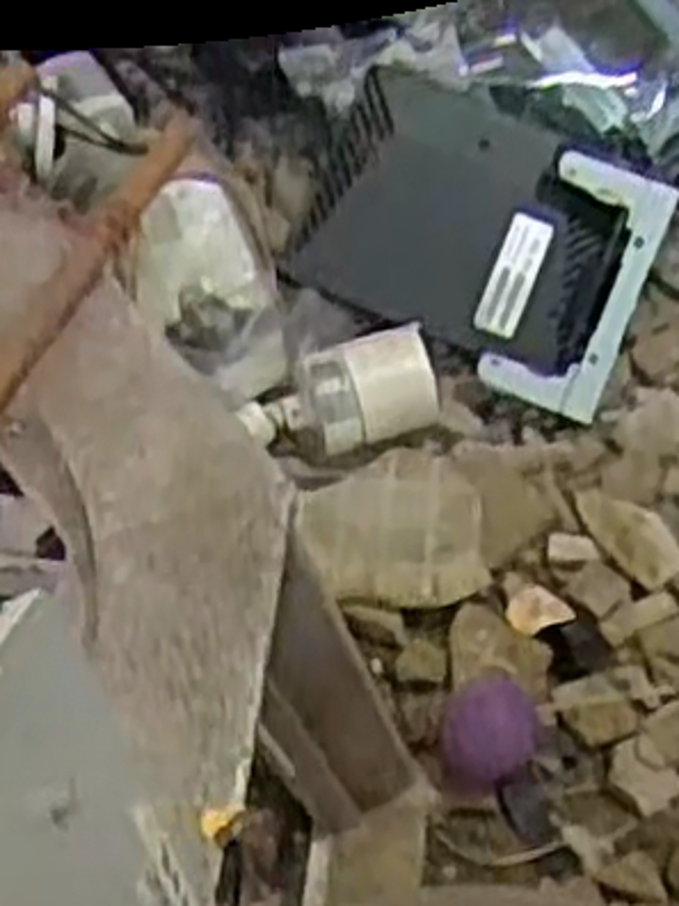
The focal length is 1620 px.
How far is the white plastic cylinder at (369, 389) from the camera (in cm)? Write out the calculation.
Endpoints: (300, 410), (434, 371)
Real size ≈ 8.2 cm
Size in the image = sqrt((434 - 300)^2 + (410 - 371)^2) = 140 px
Depth = focal length * real size / size in the image = 1620 * 8.2 / 140 = 94.9 cm
